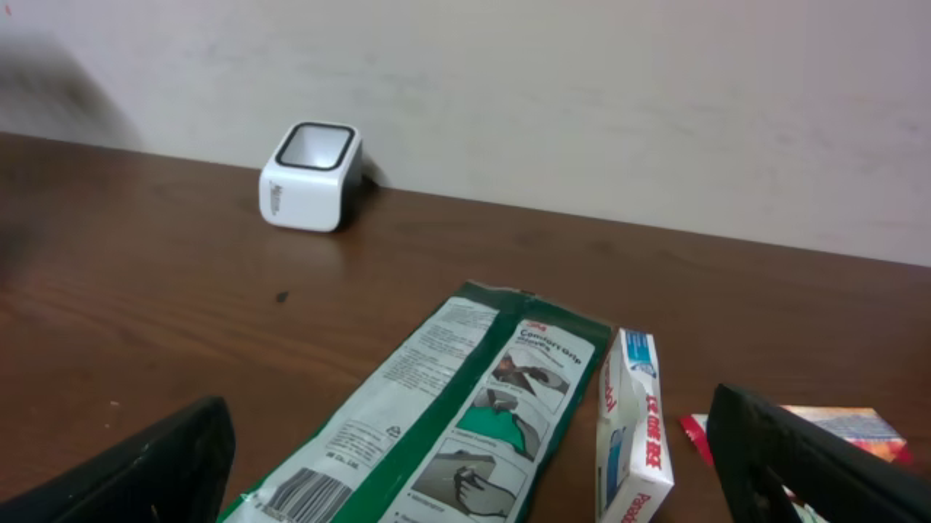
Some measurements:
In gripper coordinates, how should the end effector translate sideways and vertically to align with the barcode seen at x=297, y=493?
8.5 cm to the left / 13.9 cm down
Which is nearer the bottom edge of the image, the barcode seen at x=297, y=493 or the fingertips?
the barcode seen at x=297, y=493
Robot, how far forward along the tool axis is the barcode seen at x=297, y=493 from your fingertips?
9.7 cm
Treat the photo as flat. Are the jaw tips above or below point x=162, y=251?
below
